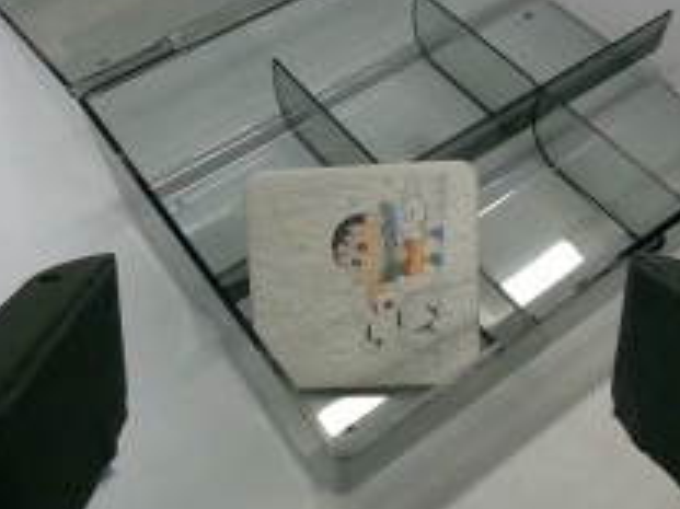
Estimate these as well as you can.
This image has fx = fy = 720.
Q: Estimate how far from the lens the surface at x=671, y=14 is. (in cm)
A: It's 24.1 cm away.
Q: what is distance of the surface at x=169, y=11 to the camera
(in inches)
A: Somewhere near 11.0 in.
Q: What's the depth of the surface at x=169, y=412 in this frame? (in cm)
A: It's about 19.2 cm away.
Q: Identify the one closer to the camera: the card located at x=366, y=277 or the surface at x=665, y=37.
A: The card located at x=366, y=277 is closest.
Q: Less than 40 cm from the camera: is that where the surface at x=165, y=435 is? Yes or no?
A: yes
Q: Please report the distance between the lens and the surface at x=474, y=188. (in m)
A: It's 0.179 m away.
